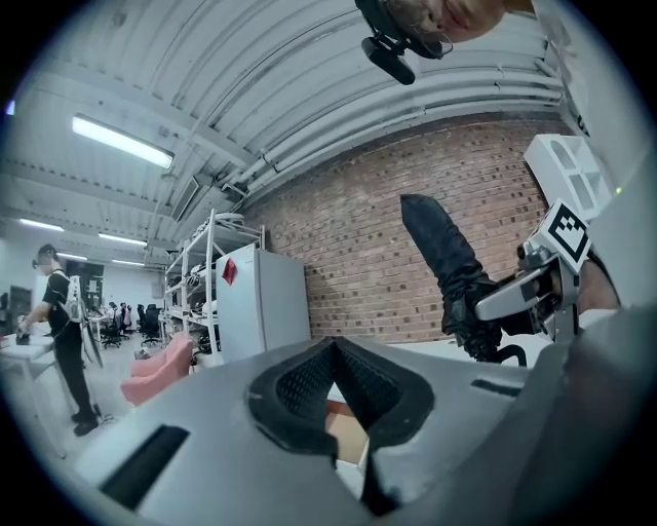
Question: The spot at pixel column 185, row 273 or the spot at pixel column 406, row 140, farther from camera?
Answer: spot at pixel column 185, row 273

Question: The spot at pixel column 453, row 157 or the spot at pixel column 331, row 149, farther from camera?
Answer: spot at pixel column 331, row 149

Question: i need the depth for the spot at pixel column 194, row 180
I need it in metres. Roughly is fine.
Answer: 1.5

